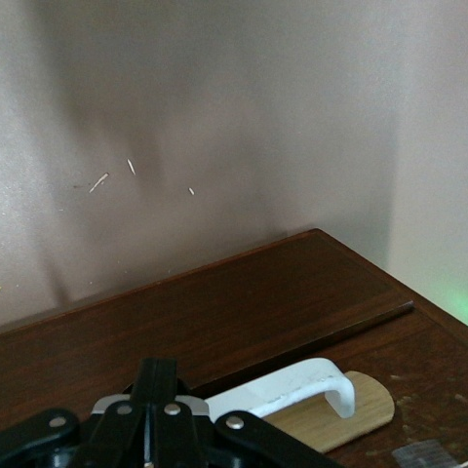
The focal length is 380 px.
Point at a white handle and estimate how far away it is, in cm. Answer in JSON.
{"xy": [310, 377], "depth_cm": 15.7}
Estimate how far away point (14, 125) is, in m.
0.221
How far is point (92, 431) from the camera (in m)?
0.109
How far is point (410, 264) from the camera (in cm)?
37.3
